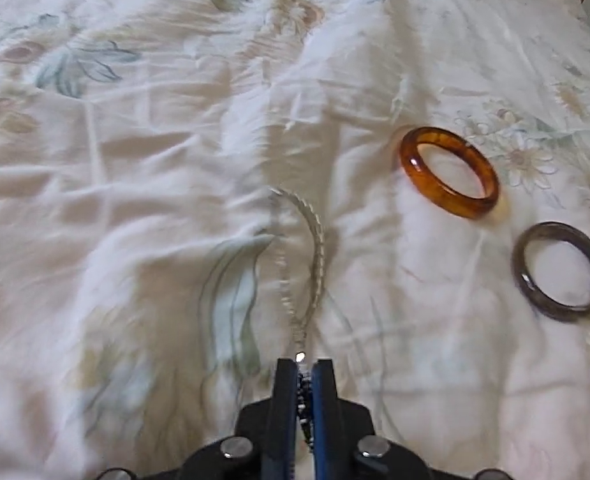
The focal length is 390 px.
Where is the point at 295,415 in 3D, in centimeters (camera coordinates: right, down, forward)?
(0.0, 4.3, 8.9)

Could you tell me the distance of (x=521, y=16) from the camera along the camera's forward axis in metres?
0.609

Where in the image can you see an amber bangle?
(448, 173)

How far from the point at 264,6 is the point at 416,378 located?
1.136ft

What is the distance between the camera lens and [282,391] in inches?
3.81

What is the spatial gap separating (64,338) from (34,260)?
0.043 metres

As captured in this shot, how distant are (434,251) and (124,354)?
0.165 m

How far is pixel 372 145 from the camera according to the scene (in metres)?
0.234

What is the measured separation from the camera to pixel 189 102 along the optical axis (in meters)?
0.223

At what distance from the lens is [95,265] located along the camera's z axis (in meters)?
0.151

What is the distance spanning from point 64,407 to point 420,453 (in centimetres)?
14.4

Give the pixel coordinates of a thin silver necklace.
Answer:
[321,246]

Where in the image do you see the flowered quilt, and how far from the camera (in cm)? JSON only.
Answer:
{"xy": [55, 220], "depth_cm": 16.1}

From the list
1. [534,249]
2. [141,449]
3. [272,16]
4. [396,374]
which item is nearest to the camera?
[141,449]

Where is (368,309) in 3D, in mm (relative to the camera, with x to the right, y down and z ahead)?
(35, 33, 184)

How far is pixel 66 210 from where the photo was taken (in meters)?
0.165

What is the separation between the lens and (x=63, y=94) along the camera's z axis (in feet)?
0.669

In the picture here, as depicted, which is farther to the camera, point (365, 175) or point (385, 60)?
point (385, 60)

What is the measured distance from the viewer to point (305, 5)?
1.173 ft

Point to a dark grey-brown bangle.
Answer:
[559, 272]

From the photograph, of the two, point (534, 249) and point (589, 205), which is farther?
point (589, 205)
